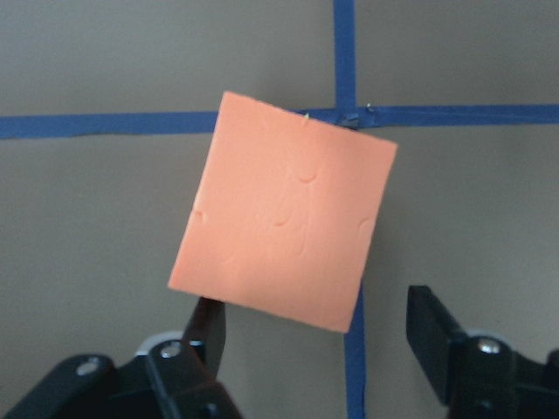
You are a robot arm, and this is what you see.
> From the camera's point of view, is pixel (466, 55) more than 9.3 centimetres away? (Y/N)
Y
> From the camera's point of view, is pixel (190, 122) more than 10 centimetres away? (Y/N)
Y
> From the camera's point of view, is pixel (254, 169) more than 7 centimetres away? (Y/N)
Y
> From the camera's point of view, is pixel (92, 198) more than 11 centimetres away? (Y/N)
Y
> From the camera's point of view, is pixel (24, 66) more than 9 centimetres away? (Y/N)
Y
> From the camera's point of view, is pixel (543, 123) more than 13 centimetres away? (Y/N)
Y
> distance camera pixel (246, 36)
19.3 centimetres
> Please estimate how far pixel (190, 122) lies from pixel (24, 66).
7.7 centimetres
